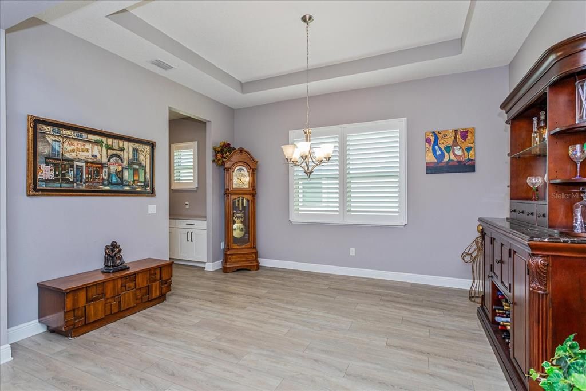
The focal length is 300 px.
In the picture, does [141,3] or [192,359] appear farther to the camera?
[141,3]

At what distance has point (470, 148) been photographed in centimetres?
422

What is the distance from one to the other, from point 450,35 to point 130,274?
4.64m

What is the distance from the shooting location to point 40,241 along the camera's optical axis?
2977 millimetres

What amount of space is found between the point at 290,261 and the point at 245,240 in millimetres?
894

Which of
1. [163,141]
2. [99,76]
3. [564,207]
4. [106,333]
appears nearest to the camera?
[564,207]

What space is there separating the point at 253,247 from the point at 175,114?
3.02 metres

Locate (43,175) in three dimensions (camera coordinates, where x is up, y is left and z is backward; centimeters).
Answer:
(20, 244, -299)

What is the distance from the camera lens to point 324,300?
3.85 m

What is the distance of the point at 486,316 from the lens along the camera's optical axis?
304 centimetres

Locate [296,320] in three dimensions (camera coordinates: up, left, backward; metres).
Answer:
(-1.33, -0.03, -3.23)

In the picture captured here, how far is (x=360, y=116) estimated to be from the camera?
490 cm

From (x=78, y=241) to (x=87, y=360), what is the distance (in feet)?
4.44

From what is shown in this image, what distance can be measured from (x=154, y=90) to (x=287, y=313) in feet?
11.4

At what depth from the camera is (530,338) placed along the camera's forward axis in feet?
6.01

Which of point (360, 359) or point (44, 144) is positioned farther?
point (44, 144)

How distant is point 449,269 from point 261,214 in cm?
323

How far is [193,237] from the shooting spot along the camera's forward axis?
18.6ft

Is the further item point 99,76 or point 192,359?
point 99,76

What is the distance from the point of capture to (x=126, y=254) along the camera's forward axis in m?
3.83

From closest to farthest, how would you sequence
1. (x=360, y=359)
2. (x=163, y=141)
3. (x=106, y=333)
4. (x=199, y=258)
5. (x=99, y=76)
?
(x=360, y=359) < (x=106, y=333) < (x=99, y=76) < (x=163, y=141) < (x=199, y=258)

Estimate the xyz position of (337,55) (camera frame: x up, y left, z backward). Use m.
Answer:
(1.94, -0.62, -4.23)

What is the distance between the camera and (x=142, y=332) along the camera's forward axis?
2963 mm
